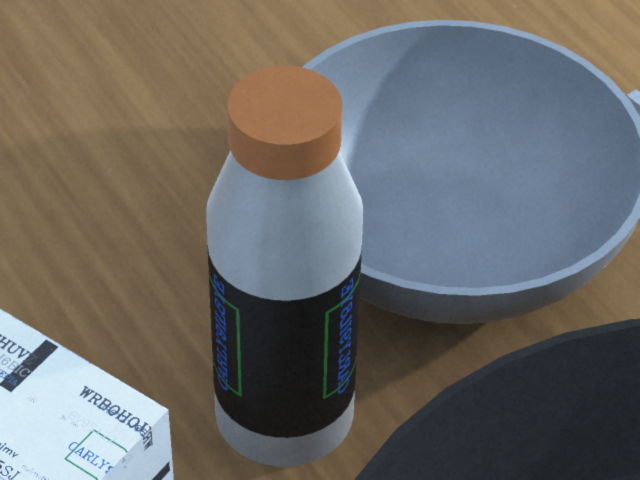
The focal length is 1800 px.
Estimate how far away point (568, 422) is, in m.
0.535
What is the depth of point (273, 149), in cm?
46.0
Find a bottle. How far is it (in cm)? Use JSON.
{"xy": [284, 270], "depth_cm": 48.4}
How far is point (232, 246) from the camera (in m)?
0.485
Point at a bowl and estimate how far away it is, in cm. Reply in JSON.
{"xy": [482, 167], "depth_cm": 63.3}
